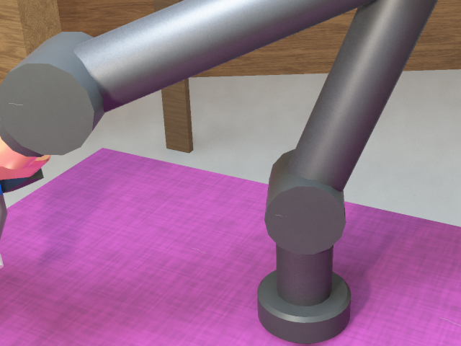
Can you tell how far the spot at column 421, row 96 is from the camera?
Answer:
From the lens, the spot at column 421, row 96 is about 3.55 m away.
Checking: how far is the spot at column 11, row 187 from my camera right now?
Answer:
The spot at column 11, row 187 appears at a camera distance of 0.71 m.
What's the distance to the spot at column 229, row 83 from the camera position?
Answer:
From the viewpoint of this photo, the spot at column 229, row 83 is 3.82 m away.
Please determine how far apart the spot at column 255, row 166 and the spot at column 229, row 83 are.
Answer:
The vector from the spot at column 255, row 166 to the spot at column 229, row 83 has a length of 1.02 m.
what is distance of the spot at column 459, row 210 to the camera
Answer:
The camera's distance to the spot at column 459, row 210 comes out to 2.53 m.
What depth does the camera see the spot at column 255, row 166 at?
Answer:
The distance from the camera to the spot at column 255, row 166 is 2.92 m.
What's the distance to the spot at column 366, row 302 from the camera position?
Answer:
Looking through the camera, the spot at column 366, row 302 is about 0.76 m away.
